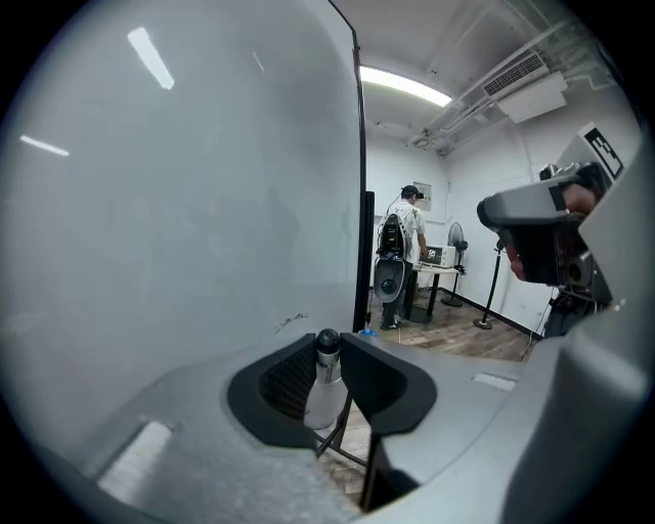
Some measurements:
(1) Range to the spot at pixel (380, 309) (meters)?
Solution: 2.32
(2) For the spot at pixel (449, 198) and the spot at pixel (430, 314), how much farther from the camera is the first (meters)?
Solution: 0.81
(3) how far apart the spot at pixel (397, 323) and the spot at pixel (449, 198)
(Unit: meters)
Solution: 3.11
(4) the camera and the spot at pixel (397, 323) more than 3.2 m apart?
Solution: no
